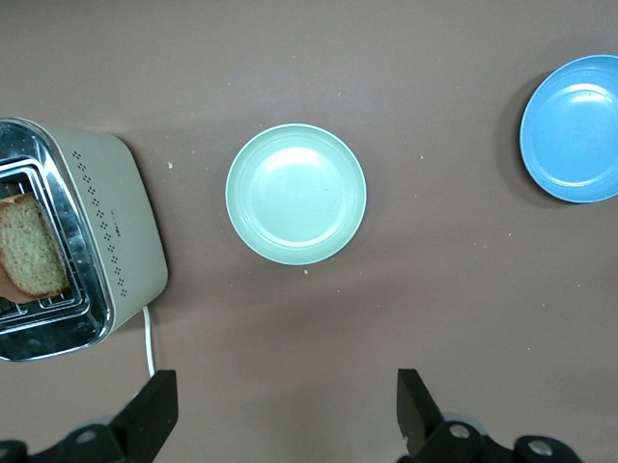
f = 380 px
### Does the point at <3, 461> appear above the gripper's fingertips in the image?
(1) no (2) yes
(1) no

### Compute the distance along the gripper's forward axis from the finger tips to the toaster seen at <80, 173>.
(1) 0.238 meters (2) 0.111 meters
(1) 0.238 meters

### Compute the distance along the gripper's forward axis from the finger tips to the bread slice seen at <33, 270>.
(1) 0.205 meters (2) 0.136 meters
(1) 0.205 meters

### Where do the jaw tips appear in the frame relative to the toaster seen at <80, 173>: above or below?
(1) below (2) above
(1) below

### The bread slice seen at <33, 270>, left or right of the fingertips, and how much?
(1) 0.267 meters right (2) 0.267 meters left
(2) 0.267 meters left

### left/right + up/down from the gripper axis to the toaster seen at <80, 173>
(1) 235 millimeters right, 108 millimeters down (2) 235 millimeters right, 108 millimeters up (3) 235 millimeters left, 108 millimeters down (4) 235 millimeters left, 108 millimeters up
(4) 235 millimeters left, 108 millimeters up

